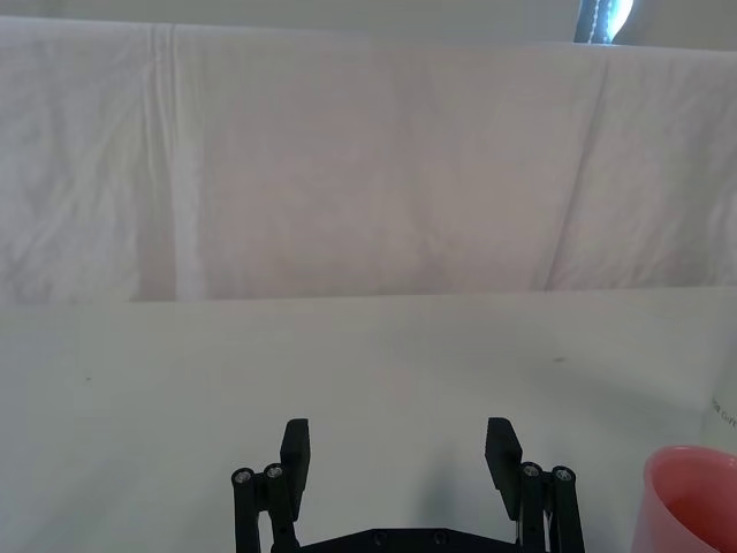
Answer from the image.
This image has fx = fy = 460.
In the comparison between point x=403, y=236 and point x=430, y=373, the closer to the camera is point x=430, y=373.
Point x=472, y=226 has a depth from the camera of 614 millimeters.
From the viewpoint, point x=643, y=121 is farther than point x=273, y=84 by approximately 77 millimeters.
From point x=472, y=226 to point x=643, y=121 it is 249 millimeters.
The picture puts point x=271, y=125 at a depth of 518 millimeters.
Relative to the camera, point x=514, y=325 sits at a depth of 523 millimeters.
